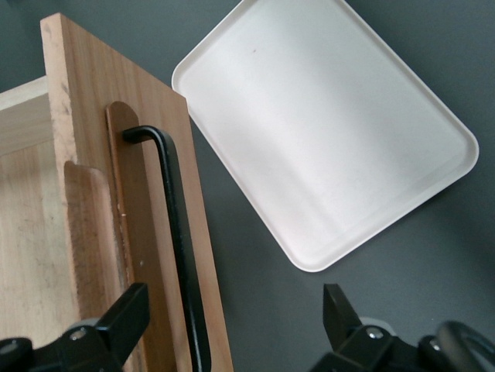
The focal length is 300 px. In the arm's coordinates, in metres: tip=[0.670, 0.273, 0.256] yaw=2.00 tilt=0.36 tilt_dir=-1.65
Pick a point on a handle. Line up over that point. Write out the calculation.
Handle: pixel (141, 133)
Going straight down, the gripper lands at: (307, 232)
Error right in the image ≈ -0.063 m
Error up in the image ≈ 0.088 m
Image right, in the arm's axes = (cos(yaw), sin(yaw)) = (cos(2.00), sin(2.00)) = (-0.416, 0.909)
Image up, in the arm's axes = (-sin(yaw), cos(yaw)) = (-0.909, -0.416)
Move = error right × image right + error up × image up = -0.063 × (-0.416, 0.909) + 0.088 × (-0.909, -0.416) = (-0.054, -0.094) m
Goal = tip + move = (0.670, 0.273) + (-0.054, -0.094) = (0.616, 0.179) m
Length of the move = √((-0.054)² + (-0.094)²) = 0.108 m
Already lined up (within 0.02 m)? 0.108 ≥ 0.02, so no
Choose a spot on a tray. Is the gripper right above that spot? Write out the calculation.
Tray: pixel (332, 137)
Going straight down, the gripper lands at: (307, 232)
Error right in the image ≈ 0.037 m
Error up in the image ≈ 0.128 m
Image right, in the arm's axes = (cos(yaw), sin(yaw)) = (cos(2.00), sin(2.00)) = (-0.416, 0.909)
Image up, in the arm's axes = (-sin(yaw), cos(yaw)) = (-0.909, -0.416)
Move = error right × image right + error up × image up = 0.037 × (-0.416, 0.909) + 0.128 × (-0.909, -0.416) = (-0.132, -0.020) m
Goal = tip + move = (0.670, 0.273) + (-0.132, -0.020) = (0.538, 0.253) m
Length of the move = √((-0.132)² + (-0.020)²) = 0.134 m
Lined up (within 0.02 m)? 0.134 ≥ 0.02, so no
